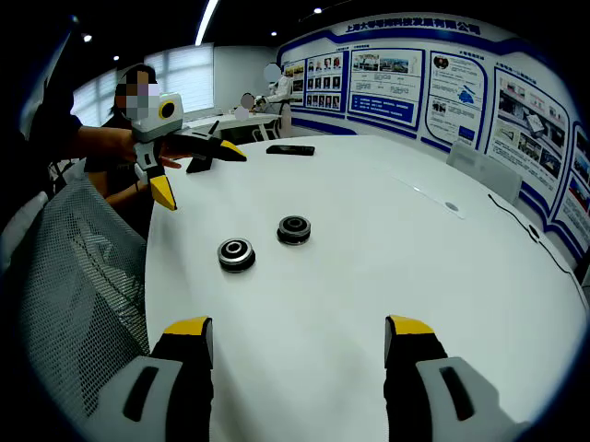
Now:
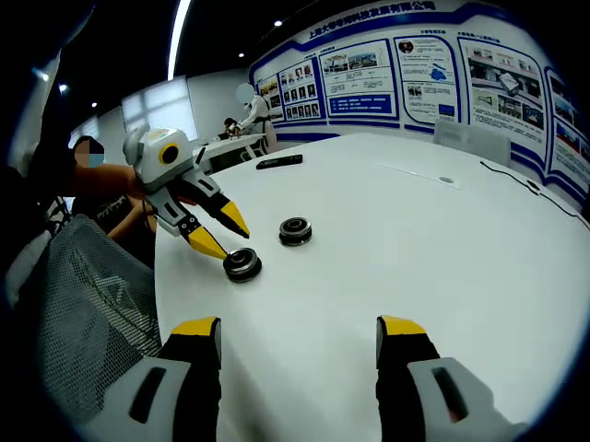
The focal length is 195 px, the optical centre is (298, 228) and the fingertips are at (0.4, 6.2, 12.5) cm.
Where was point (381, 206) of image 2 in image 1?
[383, 220]
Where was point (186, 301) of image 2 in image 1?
[176, 282]
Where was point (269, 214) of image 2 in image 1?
[270, 205]
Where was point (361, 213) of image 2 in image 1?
[363, 223]
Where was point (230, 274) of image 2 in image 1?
[223, 264]
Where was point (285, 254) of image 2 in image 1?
[281, 251]
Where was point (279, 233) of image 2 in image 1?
[278, 229]
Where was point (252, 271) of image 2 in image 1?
[245, 264]
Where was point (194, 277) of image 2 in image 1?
[185, 258]
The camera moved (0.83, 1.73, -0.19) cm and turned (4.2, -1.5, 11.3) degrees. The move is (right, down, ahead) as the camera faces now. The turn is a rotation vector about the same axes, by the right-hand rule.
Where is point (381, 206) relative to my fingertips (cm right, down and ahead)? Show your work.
Same point in image 1: (383, 220)
Lens distortion: small
Corrected for the turn = (383, 220) rotated by (-4.2, 1.5, -11.3) degrees = (387, 217)
Disparity in y = 217 - 206 = 11 px
Pixels from centre = 217 - 228 = -11 px
Depth = (focal length · move down - pixels from centre · move ahead) / disparity = (195 · 1.73 - (-11) · (-0.19)) / 11 = (337.35 - 2.09) / 11 = 335.26 / 11 = 30.5 cm
Right of the camera ≈ 13.8 cm
Down from the camera ≈ -3.6 cm
Offset = (right, down, depth) - fingertips = (13.8, -3.6, 30.5) - (0.4, 6.2, 12.5) = (13.4, -9.8, 18.0) cm
Between the fingers? no
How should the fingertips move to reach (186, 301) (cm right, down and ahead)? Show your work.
Same point in image 1: (176, 282)
Lens distortion: large, but it mostly cancels out here
Corrected for the turn = (176, 282) rotated by (-4.2, 1.5, -11.3) degrees = (194, 320)
Disparity in y = 320 - 301 = 19 px
Pixels from centre = 320 - 228 = 92 px
Depth = (focal length · move down - pixels from centre · move ahead) / disparity = (195 · 1.73 - 92 · (-0.19)) / 19 = (337.35 - (-17.48)) / 19 = 354.83 / 19 = 18.7 cm
Right of the camera ≈ -13.0 cm
Down from the camera ≈ 8.4 cm
Offset = (right, down, depth) - fingertips = (-13.0, 8.4, 18.7) - (0.4, 6.2, 12.5) = (-13.4, 2.2, 6.2) cm
Between the fingers? no
